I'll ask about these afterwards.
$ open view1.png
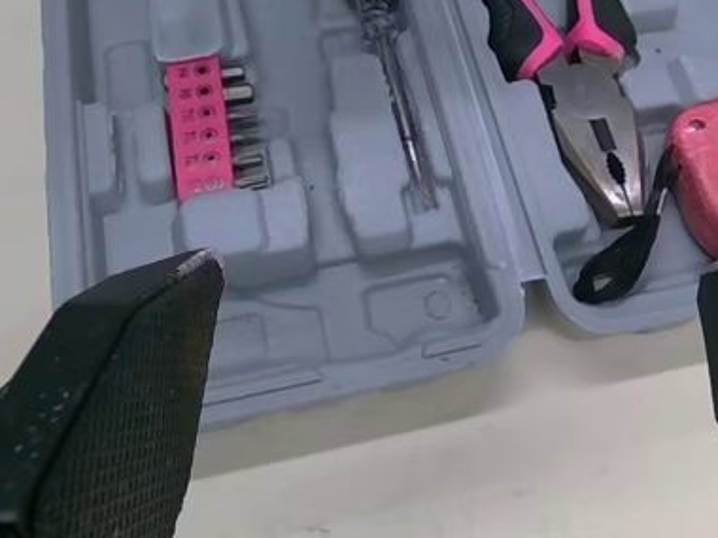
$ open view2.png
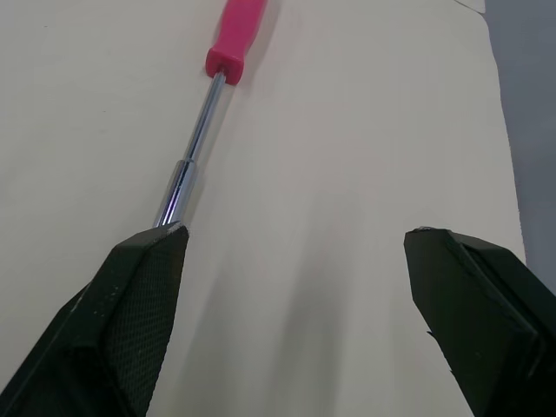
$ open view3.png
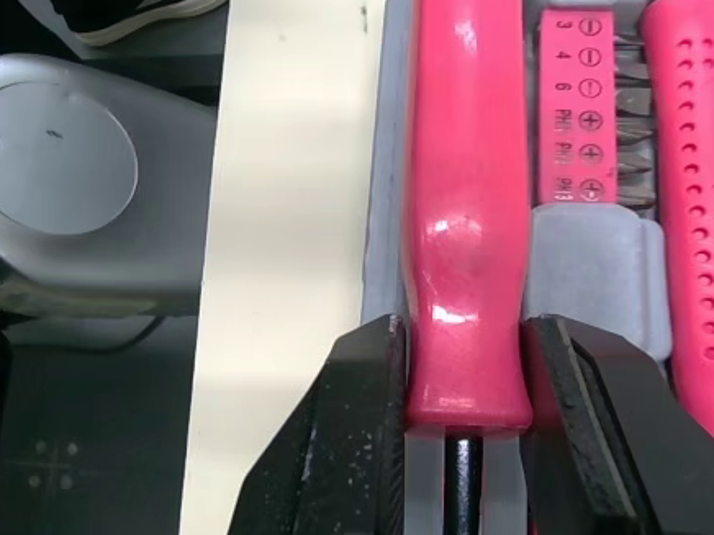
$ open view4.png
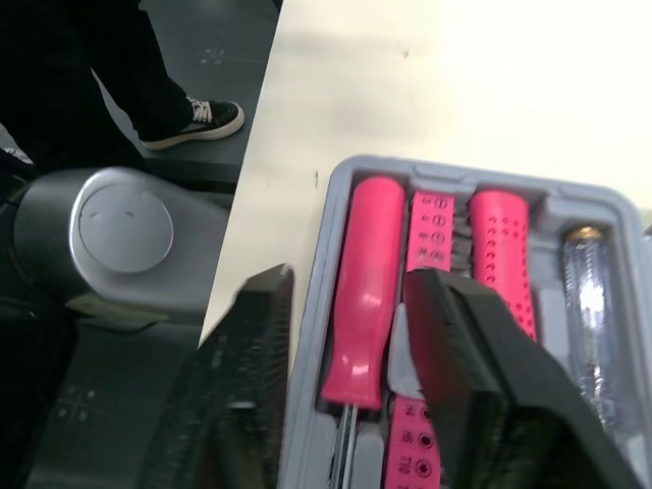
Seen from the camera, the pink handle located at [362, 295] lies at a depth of 138mm.
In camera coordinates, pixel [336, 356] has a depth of 131mm.
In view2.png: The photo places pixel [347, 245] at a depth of 147mm.
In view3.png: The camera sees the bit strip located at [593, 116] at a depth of 128mm.
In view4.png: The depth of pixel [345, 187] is 159mm.
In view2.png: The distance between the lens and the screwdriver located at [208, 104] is 150mm.
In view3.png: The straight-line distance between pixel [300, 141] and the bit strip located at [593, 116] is 67mm.
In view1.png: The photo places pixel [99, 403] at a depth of 67mm.
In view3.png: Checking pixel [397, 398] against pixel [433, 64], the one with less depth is pixel [397, 398].
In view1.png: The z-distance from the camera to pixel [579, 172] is 211mm.
